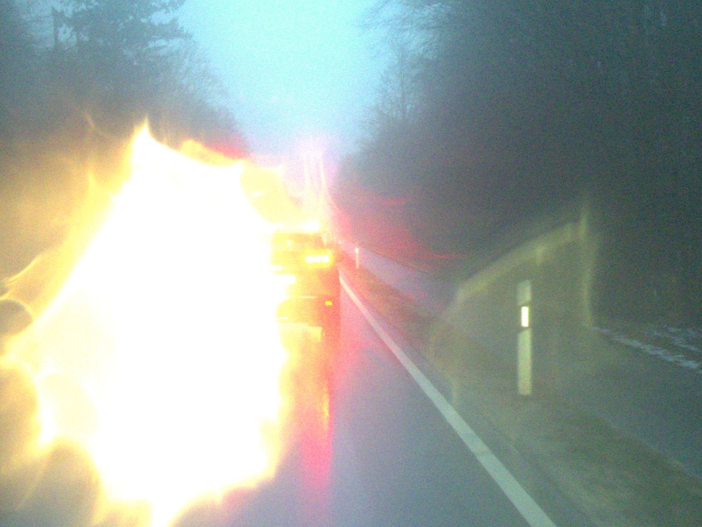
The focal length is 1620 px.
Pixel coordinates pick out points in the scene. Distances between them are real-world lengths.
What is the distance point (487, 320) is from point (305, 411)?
6.29 metres

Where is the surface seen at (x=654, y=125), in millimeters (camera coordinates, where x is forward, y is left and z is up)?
(45683, -8523, 3834)

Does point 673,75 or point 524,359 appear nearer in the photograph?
point 524,359

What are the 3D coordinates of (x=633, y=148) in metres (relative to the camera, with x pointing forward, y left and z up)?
(53.47, -9.30, 3.76)

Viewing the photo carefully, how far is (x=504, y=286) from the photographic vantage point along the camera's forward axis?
15062mm

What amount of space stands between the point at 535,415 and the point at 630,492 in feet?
14.0

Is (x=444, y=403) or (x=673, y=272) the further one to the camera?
(x=673, y=272)

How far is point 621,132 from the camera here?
178 feet

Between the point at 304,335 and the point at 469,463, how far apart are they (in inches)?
403

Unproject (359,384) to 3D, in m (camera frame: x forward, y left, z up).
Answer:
(20.84, -0.10, -1.55)

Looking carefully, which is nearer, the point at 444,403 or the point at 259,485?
the point at 444,403

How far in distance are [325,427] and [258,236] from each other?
2.61m

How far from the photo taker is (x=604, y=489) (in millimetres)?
9969

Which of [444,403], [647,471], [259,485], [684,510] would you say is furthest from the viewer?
[259,485]

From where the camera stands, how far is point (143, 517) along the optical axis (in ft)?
27.6

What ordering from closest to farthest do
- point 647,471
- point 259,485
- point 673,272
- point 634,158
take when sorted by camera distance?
point 647,471 < point 259,485 < point 673,272 < point 634,158

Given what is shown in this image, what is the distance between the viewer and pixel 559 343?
49.3 feet

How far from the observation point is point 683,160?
3899 cm

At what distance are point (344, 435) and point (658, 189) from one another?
87.5ft

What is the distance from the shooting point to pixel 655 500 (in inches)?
368

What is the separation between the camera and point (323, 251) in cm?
2088

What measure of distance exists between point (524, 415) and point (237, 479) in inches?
300

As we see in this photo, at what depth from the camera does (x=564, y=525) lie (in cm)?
833
